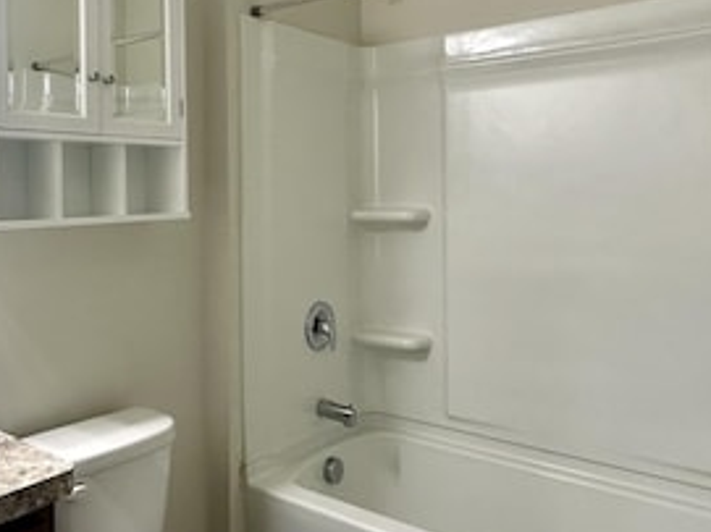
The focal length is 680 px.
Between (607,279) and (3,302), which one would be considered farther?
(607,279)

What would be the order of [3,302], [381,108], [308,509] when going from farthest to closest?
[381,108], [308,509], [3,302]

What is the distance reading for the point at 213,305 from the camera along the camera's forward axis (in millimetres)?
2009

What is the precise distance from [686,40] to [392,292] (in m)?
1.15

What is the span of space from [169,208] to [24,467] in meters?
0.89

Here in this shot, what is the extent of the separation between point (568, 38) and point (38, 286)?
167 cm

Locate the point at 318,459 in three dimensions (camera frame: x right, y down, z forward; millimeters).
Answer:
(-142, 597, 2239)

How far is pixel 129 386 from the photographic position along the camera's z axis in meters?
1.79

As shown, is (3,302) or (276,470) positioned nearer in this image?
(3,302)

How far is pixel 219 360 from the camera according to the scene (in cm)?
202

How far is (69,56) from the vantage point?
1.42 m

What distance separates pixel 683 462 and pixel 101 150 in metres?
1.77

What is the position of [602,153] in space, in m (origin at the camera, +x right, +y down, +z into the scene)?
(0.69, -0.34, 2.15)

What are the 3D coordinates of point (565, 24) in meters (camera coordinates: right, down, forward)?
(0.60, -0.73, 2.13)

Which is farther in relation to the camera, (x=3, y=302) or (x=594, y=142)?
(x=594, y=142)

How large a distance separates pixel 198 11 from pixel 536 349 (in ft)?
4.79

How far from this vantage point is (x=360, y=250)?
254 cm

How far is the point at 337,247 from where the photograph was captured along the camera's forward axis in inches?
95.7

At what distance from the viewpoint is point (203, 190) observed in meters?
1.97

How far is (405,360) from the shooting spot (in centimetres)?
251

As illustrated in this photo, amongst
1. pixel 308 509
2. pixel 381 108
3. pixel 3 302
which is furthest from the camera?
pixel 381 108

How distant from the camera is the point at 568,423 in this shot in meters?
2.28

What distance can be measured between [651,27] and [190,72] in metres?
1.29
